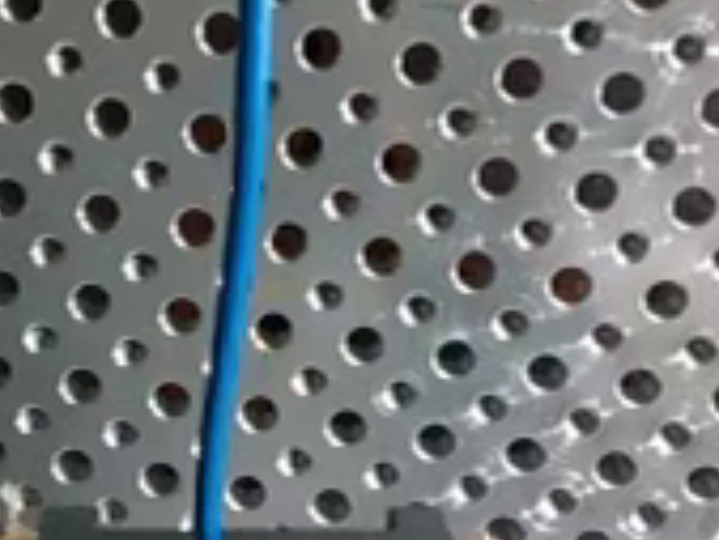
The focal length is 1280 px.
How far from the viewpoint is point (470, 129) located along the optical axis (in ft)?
0.879

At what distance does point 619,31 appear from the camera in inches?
10.32

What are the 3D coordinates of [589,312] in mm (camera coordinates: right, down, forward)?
(48, 9, 279)

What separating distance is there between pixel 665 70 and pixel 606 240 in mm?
35

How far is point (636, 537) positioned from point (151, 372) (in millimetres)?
117

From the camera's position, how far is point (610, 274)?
0.908 ft

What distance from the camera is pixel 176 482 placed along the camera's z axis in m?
0.292

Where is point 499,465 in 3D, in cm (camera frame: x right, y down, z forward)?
(3.2, 4.4, 28.9)

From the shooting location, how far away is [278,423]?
28.4 cm

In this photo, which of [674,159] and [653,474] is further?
[653,474]

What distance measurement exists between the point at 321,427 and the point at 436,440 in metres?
0.027

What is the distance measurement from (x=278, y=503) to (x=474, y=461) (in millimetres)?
45

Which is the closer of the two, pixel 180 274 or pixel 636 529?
pixel 180 274

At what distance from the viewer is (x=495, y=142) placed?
26.7 centimetres

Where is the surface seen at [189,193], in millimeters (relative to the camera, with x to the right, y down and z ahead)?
(-35, -16, 267)

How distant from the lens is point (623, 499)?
293mm

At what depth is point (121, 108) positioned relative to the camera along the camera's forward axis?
265 mm

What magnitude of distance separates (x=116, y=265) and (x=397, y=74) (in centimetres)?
7.1

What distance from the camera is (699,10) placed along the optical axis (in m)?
0.262

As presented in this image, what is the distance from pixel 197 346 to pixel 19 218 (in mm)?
47
